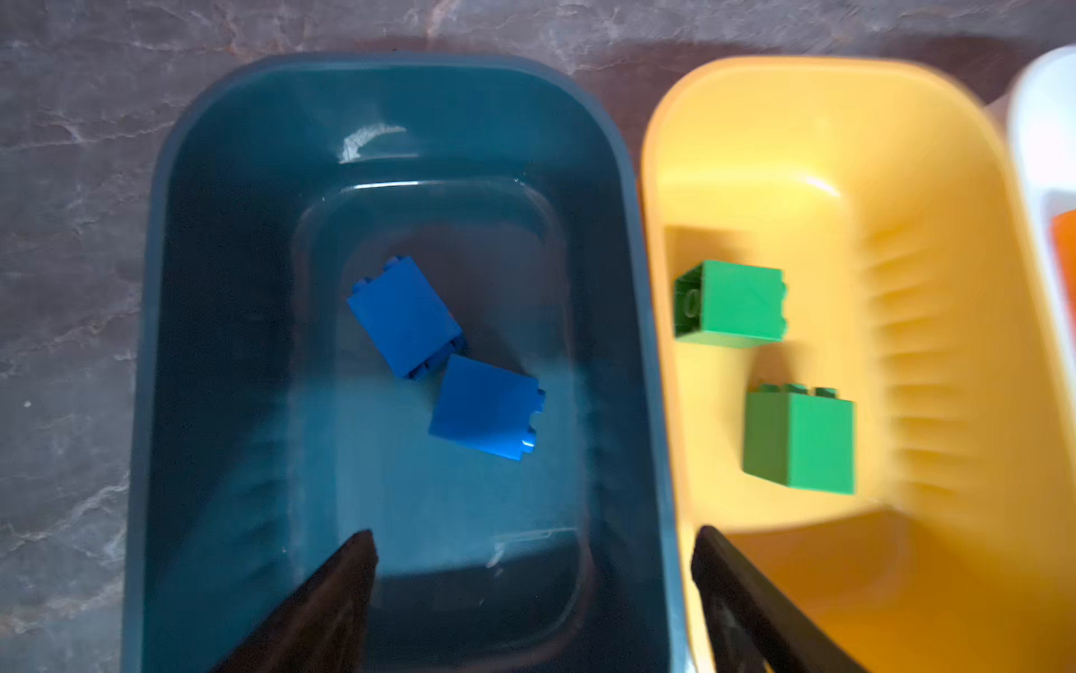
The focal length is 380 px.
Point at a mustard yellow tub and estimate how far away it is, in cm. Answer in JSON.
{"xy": [827, 169], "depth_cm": 20.9}
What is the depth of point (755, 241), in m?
0.212
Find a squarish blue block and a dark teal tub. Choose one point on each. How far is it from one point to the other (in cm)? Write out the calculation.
Squarish blue block: pixel (412, 328), depth: about 15.7 cm
Dark teal tub: pixel (334, 162), depth: about 17.4 cm
Difference in the image plane: about 8.3 cm
Depth difference = 17.4 - 15.7 = 1.7 cm
Straight-line distance = sqrt(difference in the image plane^2 + depth difference^2) = sqrt(8.3^2 + 1.7^2) = 8.5 cm
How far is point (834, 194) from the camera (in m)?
0.215
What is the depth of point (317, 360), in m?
0.179
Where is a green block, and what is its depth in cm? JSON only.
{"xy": [797, 426], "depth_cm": 16.7}
